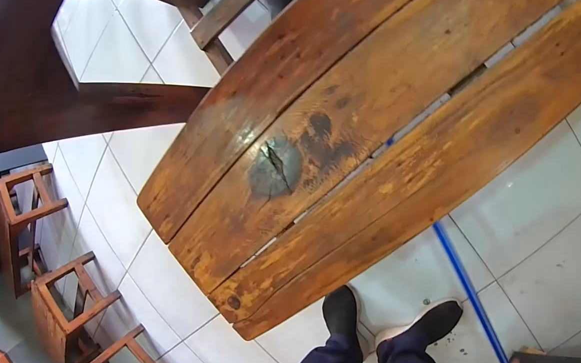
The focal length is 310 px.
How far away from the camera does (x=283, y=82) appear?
1.148ft

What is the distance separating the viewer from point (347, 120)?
33.1 cm

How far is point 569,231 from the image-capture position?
0.57 m

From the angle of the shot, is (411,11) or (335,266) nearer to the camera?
(411,11)

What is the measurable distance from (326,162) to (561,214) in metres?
0.69

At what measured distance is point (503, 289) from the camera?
66.0 centimetres

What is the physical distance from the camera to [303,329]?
882 mm

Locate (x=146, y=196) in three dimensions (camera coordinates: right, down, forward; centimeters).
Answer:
(-24.8, 2.3, 48.2)

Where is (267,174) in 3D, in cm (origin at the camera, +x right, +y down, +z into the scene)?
(-2.8, -0.9, 38.3)

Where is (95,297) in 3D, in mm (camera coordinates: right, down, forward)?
(-991, 541, 1215)

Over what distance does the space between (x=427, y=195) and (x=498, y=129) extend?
0.11 meters

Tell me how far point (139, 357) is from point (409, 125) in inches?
62.13

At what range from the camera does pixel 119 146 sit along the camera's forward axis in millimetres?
2369

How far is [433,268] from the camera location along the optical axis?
742 mm

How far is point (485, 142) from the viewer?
0.28 m

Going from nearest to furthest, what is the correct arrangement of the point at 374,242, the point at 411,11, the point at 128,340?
the point at 411,11, the point at 374,242, the point at 128,340

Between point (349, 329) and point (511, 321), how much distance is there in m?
0.50

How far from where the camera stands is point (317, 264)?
0.38 metres

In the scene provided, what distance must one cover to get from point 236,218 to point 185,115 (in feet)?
0.55

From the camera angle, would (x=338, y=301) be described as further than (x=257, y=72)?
Yes

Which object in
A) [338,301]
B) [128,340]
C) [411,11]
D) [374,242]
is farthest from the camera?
[128,340]

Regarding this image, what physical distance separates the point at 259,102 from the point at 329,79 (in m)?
0.09
